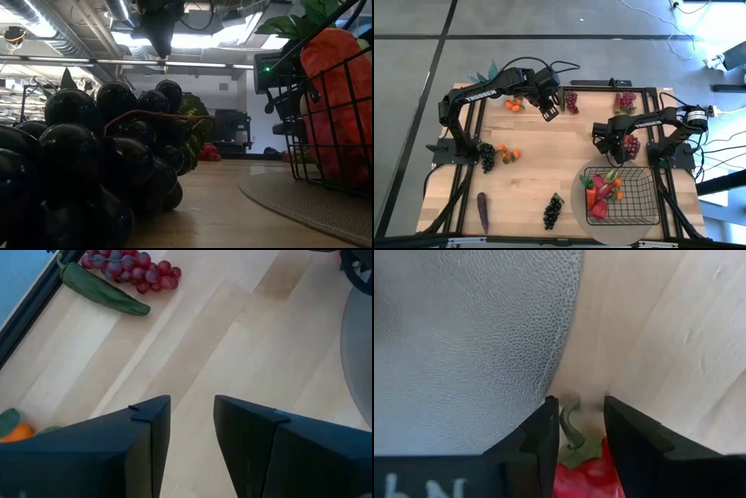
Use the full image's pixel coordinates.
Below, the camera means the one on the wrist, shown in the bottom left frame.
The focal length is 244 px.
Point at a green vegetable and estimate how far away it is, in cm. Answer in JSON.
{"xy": [106, 290], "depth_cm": 33.4}
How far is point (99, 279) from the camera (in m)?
0.337
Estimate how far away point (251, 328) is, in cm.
35.8
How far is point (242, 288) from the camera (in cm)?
36.3
